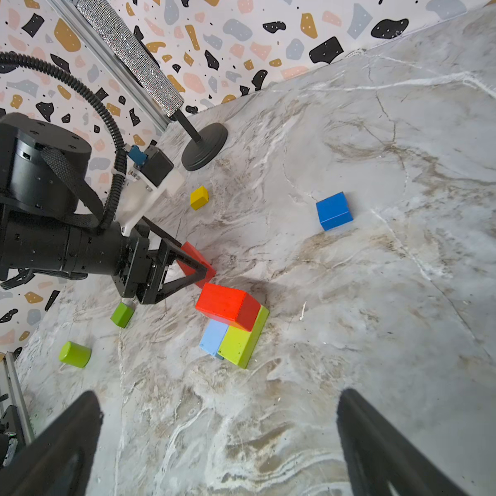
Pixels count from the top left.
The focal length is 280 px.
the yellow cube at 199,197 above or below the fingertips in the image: Above
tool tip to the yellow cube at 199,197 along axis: 40 centimetres
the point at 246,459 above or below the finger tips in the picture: Below
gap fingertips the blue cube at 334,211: 24 centimetres
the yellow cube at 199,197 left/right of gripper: Left
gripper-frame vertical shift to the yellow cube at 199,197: 6 centimetres down
